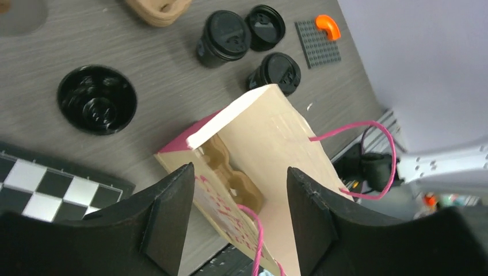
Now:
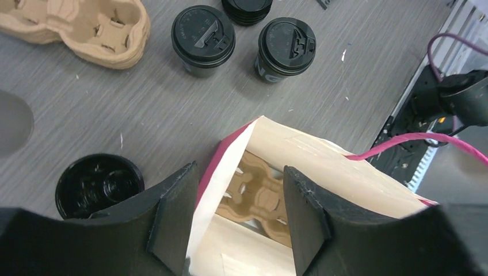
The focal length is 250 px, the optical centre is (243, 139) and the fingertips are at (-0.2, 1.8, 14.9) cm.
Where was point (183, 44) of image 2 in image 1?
[213, 31]
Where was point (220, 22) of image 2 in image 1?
[243, 32]
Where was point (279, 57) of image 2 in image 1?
[272, 78]
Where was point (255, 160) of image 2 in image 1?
[220, 145]
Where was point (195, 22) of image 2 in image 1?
[228, 22]
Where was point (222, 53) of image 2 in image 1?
[236, 53]
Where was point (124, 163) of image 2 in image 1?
[131, 88]
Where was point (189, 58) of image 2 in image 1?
[211, 43]
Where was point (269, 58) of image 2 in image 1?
[266, 75]
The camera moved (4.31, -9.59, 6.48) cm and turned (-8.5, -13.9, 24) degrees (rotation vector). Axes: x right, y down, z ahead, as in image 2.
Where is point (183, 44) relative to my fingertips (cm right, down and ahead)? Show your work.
In image 1: (213, 31)
Lens distortion: small
Corrected for the turn = (213, 31) rotated by (8.5, 13.9, -24) degrees = (221, -2)
Parallax in y = -2 − 44 = -46 px
Pixels from centre = -2 − 139 = -141 px
Depth = (focal length × move down − pixels from centre × move ahead) ÷ parallax = (250 × (-9.59) − (-141) × 6.48) ÷ (-46) = (-2397.5 − (-913.68)) ÷ (-46) = -1483.82 ÷ (-46) = 32.3 cm
Right of the camera = (x − centre x) × depth ÷ focal length = (183 − 243) × 32.3 ÷ 250 = -7.8 cm
Down from the camera = (y − centre y) × depth ÷ focal length = (44 − 139) × 32.3 ÷ 250 = -12.3 cm
From the fingertips = (right, down, depth) − fingertips = (-7.8, -12.3, 32.3) − (-0.2, 1.8, 14.9) = (-7.6, -14.1, 17.4) cm
Would closing now pinch that exact spot? no
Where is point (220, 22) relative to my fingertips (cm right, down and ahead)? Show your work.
In image 1: (243, 32)
Lens distortion: small
Corrected for the turn = (243, 32) rotated by (8.5, 13.9, -24) degrees = (249, -18)
Parallax in y = -18 − 22 = -40 px
Pixels from centre = -18 − 139 = -157 px
Depth = (focal length × move down − pixels from centre × move ahead) ÷ parallax = (250 × (-9.59) − (-157) × 6.48) ÷ (-40) = (-2397.5 − (-1017.36)) ÷ (-40) = -1380.14 ÷ (-40) = 34.5 cm
Right of the camera ≈ -3.3 cm
Down from the camera ≈ -16.3 cm
From the fingertips = (right, down, depth) − fingertips = (-3.3, -16.3, 34.5) − (-0.2, 1.8, 14.9) = (-3.1, -18.1, 19.6) cm
Would closing now pinch that exact spot? no
